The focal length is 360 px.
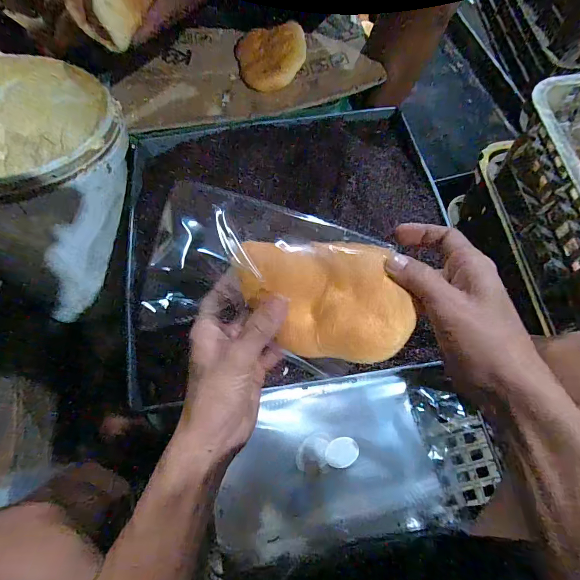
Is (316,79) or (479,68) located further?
(479,68)

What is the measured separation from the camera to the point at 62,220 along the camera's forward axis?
1.687ft

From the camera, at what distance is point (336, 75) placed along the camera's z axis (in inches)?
24.61

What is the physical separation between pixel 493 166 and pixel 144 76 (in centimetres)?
61.4

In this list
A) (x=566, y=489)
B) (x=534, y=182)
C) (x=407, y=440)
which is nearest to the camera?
(x=566, y=489)

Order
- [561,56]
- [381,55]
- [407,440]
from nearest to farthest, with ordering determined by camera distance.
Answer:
[407,440]
[381,55]
[561,56]

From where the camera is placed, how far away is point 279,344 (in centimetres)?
26.1

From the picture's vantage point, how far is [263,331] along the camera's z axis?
0.25m

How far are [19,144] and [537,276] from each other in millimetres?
784

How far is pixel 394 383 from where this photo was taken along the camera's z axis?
0.43 metres

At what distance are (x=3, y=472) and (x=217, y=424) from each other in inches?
19.25

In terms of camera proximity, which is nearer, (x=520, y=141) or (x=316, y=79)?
(x=520, y=141)

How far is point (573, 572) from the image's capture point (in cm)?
20.0

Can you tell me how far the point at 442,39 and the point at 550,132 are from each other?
2.645 feet

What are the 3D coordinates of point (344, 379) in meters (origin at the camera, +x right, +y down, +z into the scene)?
(0.066, 0.110, 0.440)

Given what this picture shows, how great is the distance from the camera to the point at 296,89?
625 millimetres

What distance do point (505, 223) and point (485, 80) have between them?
71.6 centimetres

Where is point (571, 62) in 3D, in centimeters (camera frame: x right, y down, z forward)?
(66.7, -53.9, 85.0)

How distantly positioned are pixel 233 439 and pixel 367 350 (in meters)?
0.12

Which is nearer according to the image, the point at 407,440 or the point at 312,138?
the point at 407,440

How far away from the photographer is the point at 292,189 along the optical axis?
0.54m

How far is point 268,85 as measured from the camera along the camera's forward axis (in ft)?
2.06

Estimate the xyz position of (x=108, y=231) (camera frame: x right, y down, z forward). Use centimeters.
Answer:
(-30.1, -9.7, 59.6)
